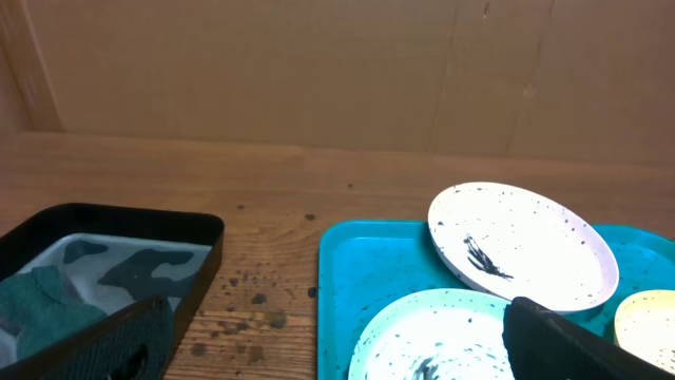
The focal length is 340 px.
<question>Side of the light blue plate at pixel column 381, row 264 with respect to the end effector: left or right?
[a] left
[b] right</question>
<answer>b</answer>
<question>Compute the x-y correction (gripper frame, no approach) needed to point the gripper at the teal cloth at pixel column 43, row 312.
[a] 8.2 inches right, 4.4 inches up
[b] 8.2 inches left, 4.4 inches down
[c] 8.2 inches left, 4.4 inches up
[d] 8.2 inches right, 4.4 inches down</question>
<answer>b</answer>
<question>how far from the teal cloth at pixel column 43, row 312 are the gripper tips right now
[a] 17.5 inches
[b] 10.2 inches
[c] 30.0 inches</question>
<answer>b</answer>
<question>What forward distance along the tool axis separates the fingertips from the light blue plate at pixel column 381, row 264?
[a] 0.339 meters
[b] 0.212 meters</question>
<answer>b</answer>
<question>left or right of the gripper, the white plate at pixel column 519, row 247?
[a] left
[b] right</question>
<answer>b</answer>
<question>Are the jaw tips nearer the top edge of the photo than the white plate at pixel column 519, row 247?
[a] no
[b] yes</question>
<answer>a</answer>
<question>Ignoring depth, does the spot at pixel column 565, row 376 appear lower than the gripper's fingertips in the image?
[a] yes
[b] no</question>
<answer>a</answer>
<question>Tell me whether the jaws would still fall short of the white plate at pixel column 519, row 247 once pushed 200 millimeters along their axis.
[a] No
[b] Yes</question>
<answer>b</answer>
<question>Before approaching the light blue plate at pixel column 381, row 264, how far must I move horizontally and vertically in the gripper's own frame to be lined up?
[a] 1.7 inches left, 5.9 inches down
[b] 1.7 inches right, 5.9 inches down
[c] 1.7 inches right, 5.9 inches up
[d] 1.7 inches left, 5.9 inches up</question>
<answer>b</answer>
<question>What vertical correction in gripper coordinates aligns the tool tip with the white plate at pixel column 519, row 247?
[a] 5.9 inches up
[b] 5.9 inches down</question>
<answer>b</answer>
